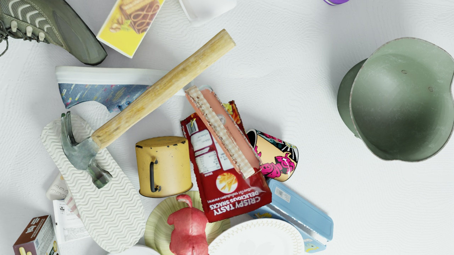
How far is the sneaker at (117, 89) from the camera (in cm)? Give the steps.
Opposite edges: (54, 70), (166, 73)
Physical size parallel to the image plane ≈ 19.7 cm
Apparent size = √((166 − 54)² + (73 − 70)²) = 112 px
Focal length ≈ 330 px
Distance = focal length × physical size ÷ apparent size = 330 × 19.7 ÷ 112 = 58.0 cm
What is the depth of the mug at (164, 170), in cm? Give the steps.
Opposite edges: (164, 136), (164, 197)
Physical size parallel to the image plane ≈ 11.2 cm
Apparent size = 197 − 136 = 61 px
Distance = focal length × physical size ÷ apparent size = 330 × 11.2 ÷ 61 = 60.6 cm
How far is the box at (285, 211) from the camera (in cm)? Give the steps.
Opposite edges: (260, 207), (325, 249)
Physical size parallel to the image plane ≈ 17.5 cm
Apparent size = √((325 − 260)² + (249 − 207)²) = 77 px
Distance = focal length × physical size ÷ apparent size = 330 × 17.5 ÷ 77 = 75.0 cm
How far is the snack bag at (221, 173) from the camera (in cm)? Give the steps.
Opposite edges: (195, 113), (229, 218)
Physical size parallel to the image plane ≈ 20.7 cm
Apparent size = √((229 − 195)² + (218 − 113)²) = 110 px
Distance = focal length × physical size ÷ apparent size = 330 × 20.7 ÷ 110 = 62.1 cm
